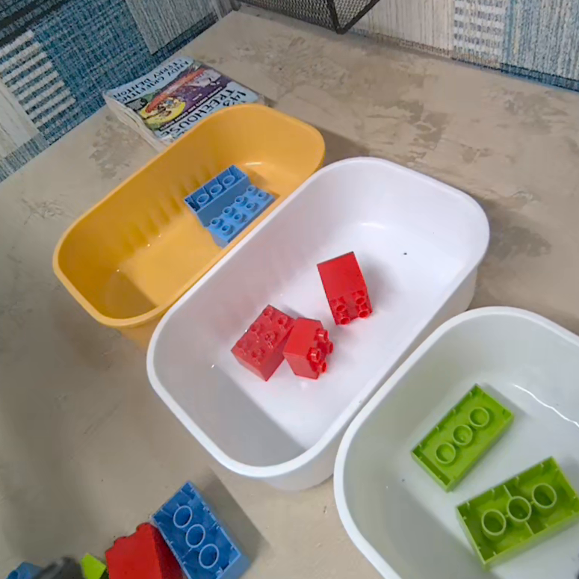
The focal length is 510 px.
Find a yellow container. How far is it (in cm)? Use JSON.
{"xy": [136, 250], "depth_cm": 51.2}
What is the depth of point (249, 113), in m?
0.512
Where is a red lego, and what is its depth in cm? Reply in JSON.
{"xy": [146, 574], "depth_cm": 30.4}
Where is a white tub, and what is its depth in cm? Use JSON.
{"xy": [374, 210], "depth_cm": 44.8}
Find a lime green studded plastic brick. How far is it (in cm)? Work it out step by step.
Position in the image: (519, 512)
Edge pixels: (469, 539), (570, 485)
Size in the image = sqrt((570 - 469)**2 + (539 - 485)**2) = 115 px
Physical size ~ 6.5 cm
Depth = focal length * physical size / size in the image = 510 * 6.5 / 115 = 28.8 cm
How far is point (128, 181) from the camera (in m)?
0.484
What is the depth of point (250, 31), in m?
0.752
